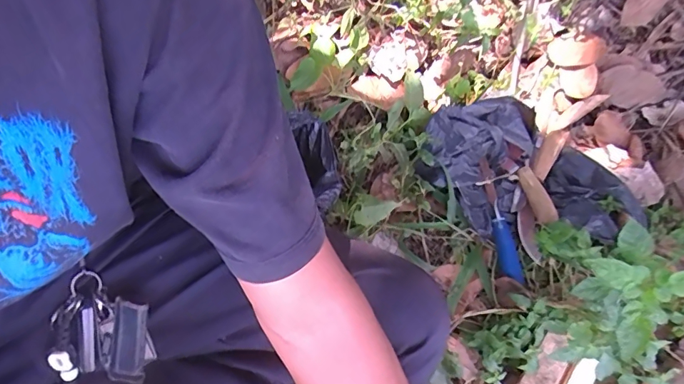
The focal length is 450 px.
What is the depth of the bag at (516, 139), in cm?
61.3
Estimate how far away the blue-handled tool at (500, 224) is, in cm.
61.6
